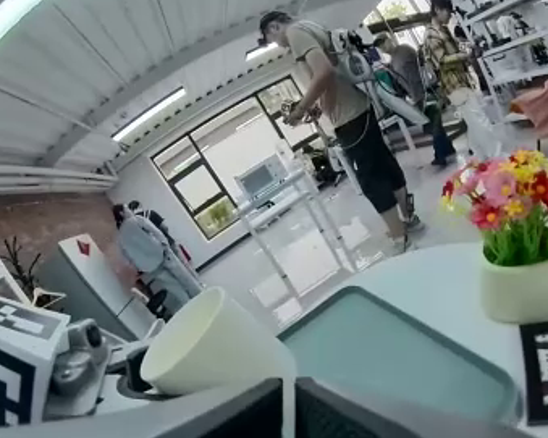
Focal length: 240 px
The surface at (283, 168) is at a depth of 235.8 centimetres.
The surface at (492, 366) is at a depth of 16.3 centimetres.
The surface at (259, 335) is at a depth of 15.2 centimetres.
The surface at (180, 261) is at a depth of 275.7 centimetres.
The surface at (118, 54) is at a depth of 218.5 centimetres.
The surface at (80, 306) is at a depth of 176.2 centimetres.
